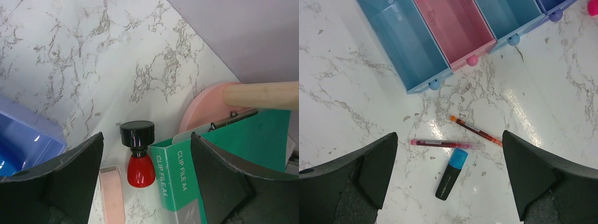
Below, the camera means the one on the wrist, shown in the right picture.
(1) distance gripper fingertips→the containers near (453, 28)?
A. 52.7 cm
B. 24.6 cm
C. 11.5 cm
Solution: B. 24.6 cm
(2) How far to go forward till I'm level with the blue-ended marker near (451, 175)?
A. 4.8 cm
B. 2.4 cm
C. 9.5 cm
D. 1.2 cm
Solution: A. 4.8 cm
